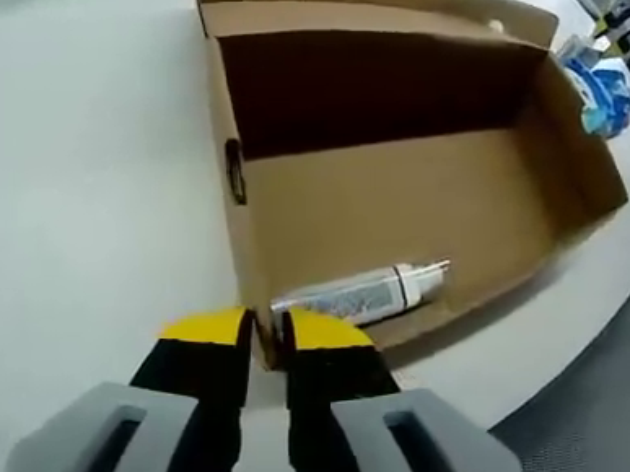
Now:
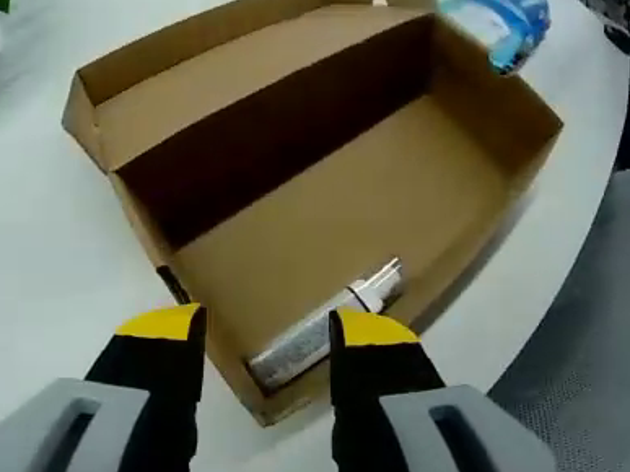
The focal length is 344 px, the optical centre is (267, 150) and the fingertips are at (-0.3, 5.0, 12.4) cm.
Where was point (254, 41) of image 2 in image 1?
[376, 10]
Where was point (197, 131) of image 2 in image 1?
[306, 46]
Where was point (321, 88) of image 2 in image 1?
[425, 71]
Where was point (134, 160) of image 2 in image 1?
[241, 36]
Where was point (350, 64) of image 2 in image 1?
[463, 57]
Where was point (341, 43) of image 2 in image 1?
[458, 33]
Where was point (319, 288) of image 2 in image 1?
[367, 255]
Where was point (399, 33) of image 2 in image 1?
[510, 54]
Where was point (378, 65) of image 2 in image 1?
[483, 74]
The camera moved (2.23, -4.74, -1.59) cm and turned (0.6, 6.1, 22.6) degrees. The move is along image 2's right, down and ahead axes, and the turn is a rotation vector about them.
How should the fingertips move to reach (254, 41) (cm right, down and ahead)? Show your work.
Match in image 1: (376, 10)
Lens distortion: too large to triangulate
Depth by eye ≈ 31.2 cm
Right of the camera ≈ -1.2 cm
Down from the camera ≈ -10.3 cm
Offset = (right, down, depth) − fingertips = (-1.2, -10.3, 31.2) − (-0.3, 5.0, 12.4) = (-0.9, -15.3, 18.8) cm
Between the fingers? no
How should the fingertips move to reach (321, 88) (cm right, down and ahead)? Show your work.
Match in image 1: (425, 71)
Lens distortion: too large to triangulate
Depth by eye ≈ 24.2 cm
Right of the camera = (x − centre x) × depth ÷ focal length = (321 − 267) × 24.2 ÷ 344 = 3.8 cm
Down from the camera = (y − centre y) × depth ÷ focal length = (88 − 150) × 24.2 ÷ 344 = -4.4 cm
Offset = (right, down, depth) − fingertips = (3.8, -4.4, 24.2) − (-0.3, 5.0, 12.4) = (4.1, -9.4, 11.8) cm
Between the fingers? no
